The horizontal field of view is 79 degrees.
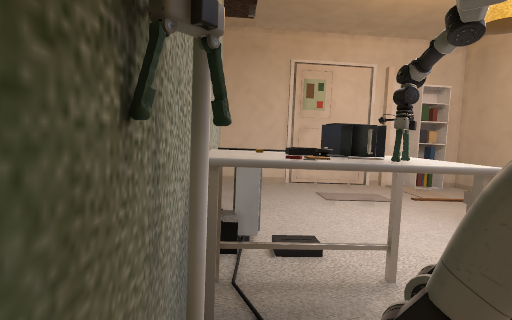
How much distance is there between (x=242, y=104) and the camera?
544.4 centimetres

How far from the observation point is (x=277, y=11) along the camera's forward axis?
4.655 meters

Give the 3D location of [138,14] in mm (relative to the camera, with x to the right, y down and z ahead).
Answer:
(-157, -194, 412)

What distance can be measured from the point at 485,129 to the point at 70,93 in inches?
252.73

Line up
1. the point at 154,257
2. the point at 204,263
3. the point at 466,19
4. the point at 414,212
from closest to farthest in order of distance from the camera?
the point at 154,257 → the point at 204,263 → the point at 466,19 → the point at 414,212

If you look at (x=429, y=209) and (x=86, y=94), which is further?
(x=429, y=209)

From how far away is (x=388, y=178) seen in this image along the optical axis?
568.5 centimetres

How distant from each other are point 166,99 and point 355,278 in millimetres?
1619

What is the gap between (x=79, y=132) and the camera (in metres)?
0.263

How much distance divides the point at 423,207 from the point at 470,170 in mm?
3172

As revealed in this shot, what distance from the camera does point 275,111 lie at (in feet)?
18.048

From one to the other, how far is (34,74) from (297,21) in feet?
17.573

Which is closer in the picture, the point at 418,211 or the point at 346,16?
the point at 418,211

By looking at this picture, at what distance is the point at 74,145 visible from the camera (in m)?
0.255

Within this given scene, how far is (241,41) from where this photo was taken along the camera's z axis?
211.03 inches

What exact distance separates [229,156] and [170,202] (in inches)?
17.21

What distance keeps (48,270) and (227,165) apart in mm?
798

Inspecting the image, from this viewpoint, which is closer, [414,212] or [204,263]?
[204,263]

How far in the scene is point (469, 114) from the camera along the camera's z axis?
5.583 metres

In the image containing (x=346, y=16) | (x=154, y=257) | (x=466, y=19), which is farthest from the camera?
(x=346, y=16)

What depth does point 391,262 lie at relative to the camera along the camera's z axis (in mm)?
1738

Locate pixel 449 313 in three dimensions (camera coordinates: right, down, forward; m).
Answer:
(0.236, 0.187, 0.376)

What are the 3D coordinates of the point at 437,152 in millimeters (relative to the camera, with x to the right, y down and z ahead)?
(3300, -136, 5608)
